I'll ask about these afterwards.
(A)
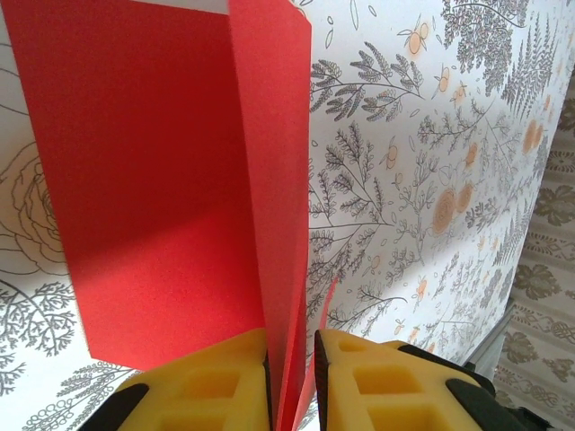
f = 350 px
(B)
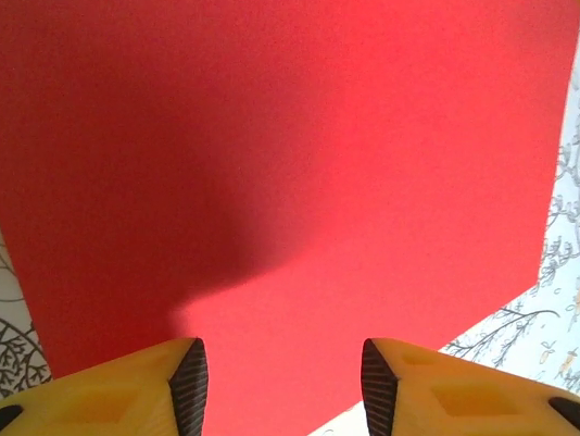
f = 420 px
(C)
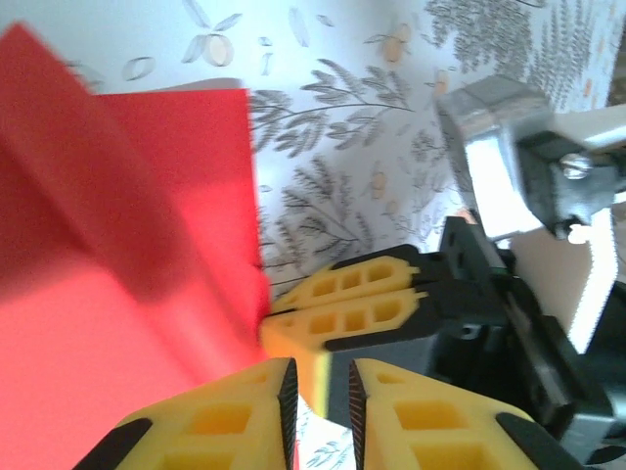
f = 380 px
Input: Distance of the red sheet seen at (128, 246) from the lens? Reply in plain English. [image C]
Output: Close to 10.9 cm.
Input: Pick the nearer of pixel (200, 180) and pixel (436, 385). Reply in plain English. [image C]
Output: I'd say pixel (436, 385).
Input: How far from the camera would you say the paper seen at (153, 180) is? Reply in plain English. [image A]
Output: 10.0 cm.
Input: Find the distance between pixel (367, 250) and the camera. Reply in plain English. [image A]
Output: It's roughly 21.5 cm from the lens.
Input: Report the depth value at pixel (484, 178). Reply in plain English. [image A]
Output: Approximately 33.3 cm.
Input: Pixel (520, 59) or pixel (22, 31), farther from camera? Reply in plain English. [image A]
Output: Pixel (520, 59) is farther.
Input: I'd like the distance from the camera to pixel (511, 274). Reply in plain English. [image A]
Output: Estimated at 54.6 cm.
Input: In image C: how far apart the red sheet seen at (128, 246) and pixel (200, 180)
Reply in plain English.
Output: 3.0 cm
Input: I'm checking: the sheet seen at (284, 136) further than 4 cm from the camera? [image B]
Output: yes
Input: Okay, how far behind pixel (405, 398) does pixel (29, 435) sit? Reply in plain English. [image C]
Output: 3.9 cm.
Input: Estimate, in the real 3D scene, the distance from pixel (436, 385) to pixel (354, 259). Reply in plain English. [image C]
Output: Around 9.6 cm.
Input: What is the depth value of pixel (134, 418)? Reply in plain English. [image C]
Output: 6.3 cm from the camera.
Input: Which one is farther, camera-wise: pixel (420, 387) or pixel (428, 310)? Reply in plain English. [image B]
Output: Probably pixel (428, 310).
